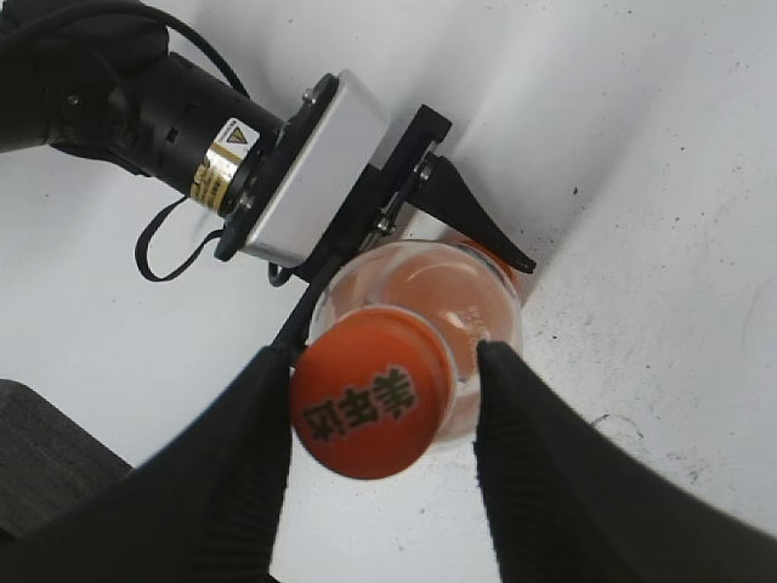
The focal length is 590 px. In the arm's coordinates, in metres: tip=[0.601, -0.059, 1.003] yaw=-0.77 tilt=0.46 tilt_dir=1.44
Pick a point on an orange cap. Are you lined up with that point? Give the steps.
Orange cap: at (370, 394)
Spot straight below the gripper: (385, 394)
Error right in the picture ≈ 0.002 m
Error up in the picture ≈ 0.005 m
Picture right, in the arm's axes = (cos(yaw), sin(yaw)) = (cos(-0.77), sin(-0.77)) = (0.718, -0.696)
Picture up, in the arm's axes = (-sin(yaw), cos(yaw)) = (0.696, 0.718)
Move = error right × picture right + error up × picture up = 0.002 × (0.718, -0.696) + 0.005 × (0.696, 0.718) = (0.005, 0.002) m
Target = tip + move = (0.601, -0.059) + (0.005, 0.002) = (0.606, -0.057) m
Distance to move = √(0.005² + 0.002²) = 0.005 m
Lined up (within 0.02 m)? 0.005 < 0.02, so yes
